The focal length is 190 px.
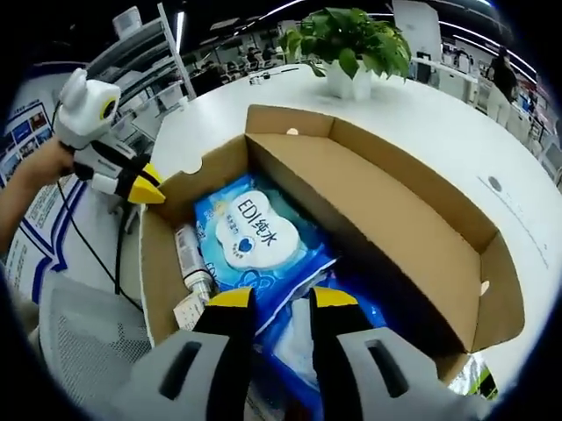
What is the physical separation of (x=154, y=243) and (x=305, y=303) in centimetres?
15.7

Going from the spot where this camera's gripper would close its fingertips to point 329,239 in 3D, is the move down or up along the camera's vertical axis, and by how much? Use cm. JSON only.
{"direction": "up", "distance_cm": 3.0}

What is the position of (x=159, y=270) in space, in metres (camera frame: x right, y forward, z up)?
(-0.115, 0.139, -0.060)

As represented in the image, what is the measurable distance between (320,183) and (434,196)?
0.153 m

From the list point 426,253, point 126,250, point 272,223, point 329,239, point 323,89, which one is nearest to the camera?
point 426,253

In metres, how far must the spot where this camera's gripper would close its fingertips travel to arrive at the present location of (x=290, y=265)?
0.021

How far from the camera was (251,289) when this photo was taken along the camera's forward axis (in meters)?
0.107

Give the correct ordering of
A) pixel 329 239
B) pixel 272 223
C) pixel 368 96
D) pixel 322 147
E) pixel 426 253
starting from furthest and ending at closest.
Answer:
1. pixel 368 96
2. pixel 322 147
3. pixel 272 223
4. pixel 329 239
5. pixel 426 253

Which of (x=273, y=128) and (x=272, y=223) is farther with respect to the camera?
(x=273, y=128)

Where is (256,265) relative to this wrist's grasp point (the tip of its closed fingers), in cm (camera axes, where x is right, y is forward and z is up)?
(-3.3, 2.6, 0.5)

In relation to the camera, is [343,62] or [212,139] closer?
[343,62]

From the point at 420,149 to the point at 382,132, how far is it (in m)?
0.085

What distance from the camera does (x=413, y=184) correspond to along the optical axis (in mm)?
186

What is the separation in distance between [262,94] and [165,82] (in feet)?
7.865

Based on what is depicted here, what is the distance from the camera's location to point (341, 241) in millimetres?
124

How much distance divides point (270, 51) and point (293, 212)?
20.100 ft

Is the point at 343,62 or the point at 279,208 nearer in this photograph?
the point at 279,208

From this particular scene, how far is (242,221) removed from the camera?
193 millimetres

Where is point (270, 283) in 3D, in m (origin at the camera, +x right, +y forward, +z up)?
(-0.010, 0.142, -0.063)

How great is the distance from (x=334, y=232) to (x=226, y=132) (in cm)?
44.4

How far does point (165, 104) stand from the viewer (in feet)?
4.981

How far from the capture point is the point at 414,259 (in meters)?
0.086

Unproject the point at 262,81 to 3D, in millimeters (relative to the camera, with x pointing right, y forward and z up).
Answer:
(-114, 877, 722)

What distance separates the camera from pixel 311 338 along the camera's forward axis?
0.093 m

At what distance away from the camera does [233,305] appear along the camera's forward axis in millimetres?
88

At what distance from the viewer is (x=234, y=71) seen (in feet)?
14.126

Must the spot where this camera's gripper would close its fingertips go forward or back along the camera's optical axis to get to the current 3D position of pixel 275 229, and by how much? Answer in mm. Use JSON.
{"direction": "forward", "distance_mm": 45}
